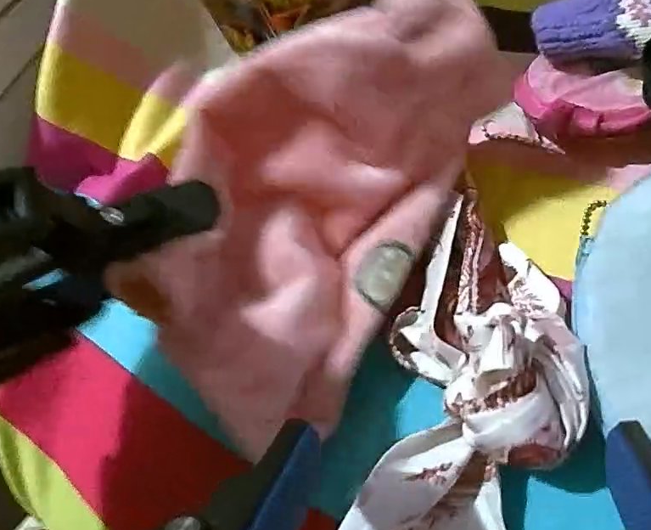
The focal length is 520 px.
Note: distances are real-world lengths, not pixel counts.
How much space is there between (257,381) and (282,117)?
0.283 feet

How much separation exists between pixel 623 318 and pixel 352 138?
0.10 meters

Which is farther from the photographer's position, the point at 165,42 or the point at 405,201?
the point at 165,42

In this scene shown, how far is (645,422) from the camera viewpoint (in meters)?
0.11

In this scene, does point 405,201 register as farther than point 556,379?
Yes

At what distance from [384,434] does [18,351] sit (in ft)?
0.50

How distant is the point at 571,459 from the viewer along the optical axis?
0.431 ft

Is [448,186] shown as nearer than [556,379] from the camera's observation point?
No

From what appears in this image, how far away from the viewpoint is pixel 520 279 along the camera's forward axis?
0.530 feet

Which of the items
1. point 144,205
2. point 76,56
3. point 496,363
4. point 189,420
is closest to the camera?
point 496,363

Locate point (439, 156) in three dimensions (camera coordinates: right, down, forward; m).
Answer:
(0.040, -0.039, 0.183)

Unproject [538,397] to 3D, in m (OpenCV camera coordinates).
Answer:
(0.050, 0.032, 0.114)

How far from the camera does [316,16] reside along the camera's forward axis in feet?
0.70

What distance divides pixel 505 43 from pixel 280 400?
219 millimetres

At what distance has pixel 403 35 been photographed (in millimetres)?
165

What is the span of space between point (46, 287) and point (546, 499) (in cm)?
18.1

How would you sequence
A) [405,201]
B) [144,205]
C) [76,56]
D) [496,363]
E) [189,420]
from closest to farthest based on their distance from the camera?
[496,363]
[144,205]
[405,201]
[189,420]
[76,56]

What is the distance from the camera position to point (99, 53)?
0.31 metres

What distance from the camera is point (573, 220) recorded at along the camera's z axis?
175mm

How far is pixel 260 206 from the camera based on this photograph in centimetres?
17.7

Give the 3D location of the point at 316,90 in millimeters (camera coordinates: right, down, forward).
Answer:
(-5, -57, 167)

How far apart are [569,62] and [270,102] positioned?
0.401ft

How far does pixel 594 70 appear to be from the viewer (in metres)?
0.18
